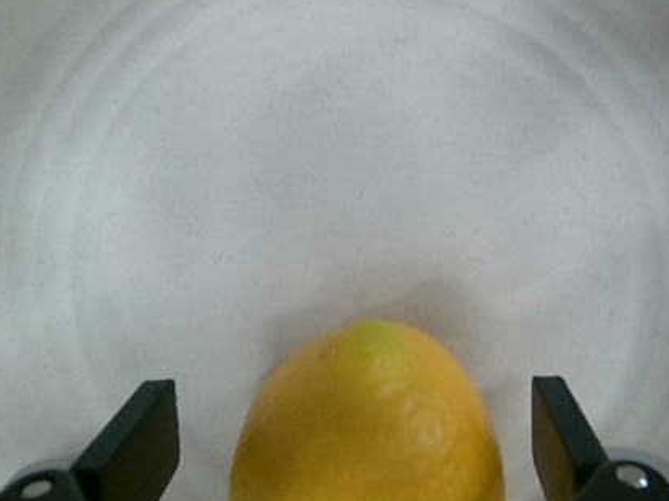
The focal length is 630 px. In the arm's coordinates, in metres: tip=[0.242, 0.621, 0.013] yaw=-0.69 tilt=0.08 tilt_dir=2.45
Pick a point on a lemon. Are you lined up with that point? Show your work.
Lemon: at (368, 445)
Where the gripper would land: (354, 390)
Offset right in the picture ≈ 0.008 m
Offset up in the picture ≈ 0.008 m (as if seen from straight overhead; perspective puts the point's pixel below the landing spot)
Picture right, in the arm's axes = (cos(yaw), sin(yaw)) = (cos(-0.69), sin(-0.69)) = (0.771, -0.637)
Picture up, in the arm's axes = (-sin(yaw), cos(yaw)) = (0.637, 0.771)
Move = offset right * picture right + offset up * picture up = 0.008 * (0.771, -0.637) + 0.008 * (0.637, 0.771) = (0.011, 0.001) m
Target = tip + move = (0.242, 0.621) + (0.011, 0.001) = (0.253, 0.622) m
Length of the move = sqrt(0.011^2 + 0.001^2) = 0.011 m
Lined up (within 0.02 m)? 0.011 < 0.02, so yes
